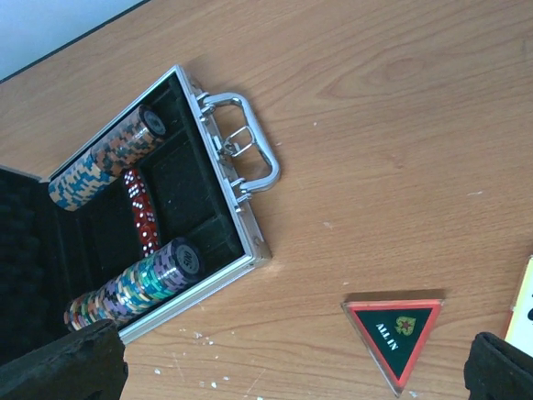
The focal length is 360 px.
How far left/right must the TCP travel to sit in line with the dark triangular token?
[A] left by 6.5 centimeters
[B] right by 6.5 centimeters
Answer: B
How far does the hand have to reach forward to get level with the dark triangular token?
[A] 15.3 centimeters
[B] 10.9 centimeters
[C] 7.8 centimeters
Answer: B
